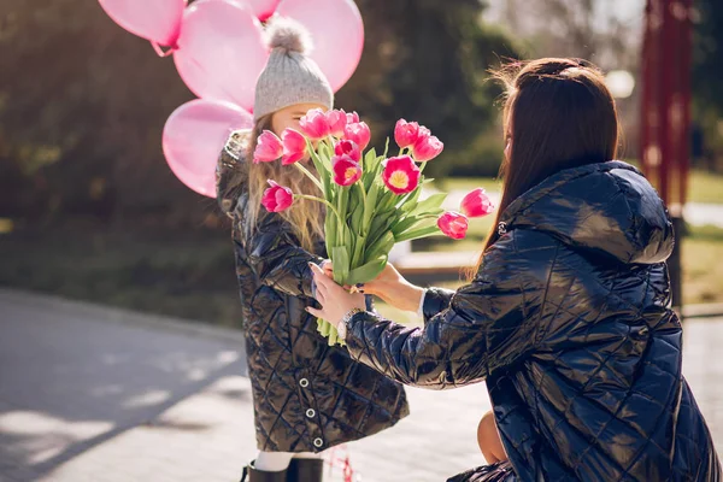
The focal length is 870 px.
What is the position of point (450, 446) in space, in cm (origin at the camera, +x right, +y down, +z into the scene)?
(52, 120, 505)

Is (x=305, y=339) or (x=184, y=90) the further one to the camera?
(x=184, y=90)

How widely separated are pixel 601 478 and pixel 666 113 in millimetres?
8186

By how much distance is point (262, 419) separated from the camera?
3.07 m

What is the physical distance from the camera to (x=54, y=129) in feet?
43.5

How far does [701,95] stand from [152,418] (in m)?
24.7

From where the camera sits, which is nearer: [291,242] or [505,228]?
[505,228]

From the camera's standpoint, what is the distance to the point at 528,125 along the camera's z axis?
6.89 feet

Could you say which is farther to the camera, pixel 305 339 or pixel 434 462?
pixel 434 462

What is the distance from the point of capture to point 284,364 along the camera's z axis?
301cm

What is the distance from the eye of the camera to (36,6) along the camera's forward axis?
12844 mm

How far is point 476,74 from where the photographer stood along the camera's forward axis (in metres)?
16.2

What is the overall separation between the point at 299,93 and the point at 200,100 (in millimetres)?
941

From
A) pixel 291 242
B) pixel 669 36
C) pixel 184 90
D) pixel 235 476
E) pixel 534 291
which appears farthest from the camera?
pixel 184 90

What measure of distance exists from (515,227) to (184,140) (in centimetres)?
207

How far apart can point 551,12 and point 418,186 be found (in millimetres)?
38756

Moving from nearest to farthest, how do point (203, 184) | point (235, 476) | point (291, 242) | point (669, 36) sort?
1. point (291, 242)
2. point (203, 184)
3. point (235, 476)
4. point (669, 36)

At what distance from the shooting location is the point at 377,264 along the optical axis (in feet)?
8.05

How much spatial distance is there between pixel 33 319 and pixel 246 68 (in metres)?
6.12

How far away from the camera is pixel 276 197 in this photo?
7.96 feet

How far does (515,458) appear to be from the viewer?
2.04m

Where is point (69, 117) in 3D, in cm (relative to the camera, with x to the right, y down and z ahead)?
(-450, -190, 1336)

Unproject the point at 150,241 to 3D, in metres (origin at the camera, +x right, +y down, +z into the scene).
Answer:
(-3.56, 0.01, 14.59)
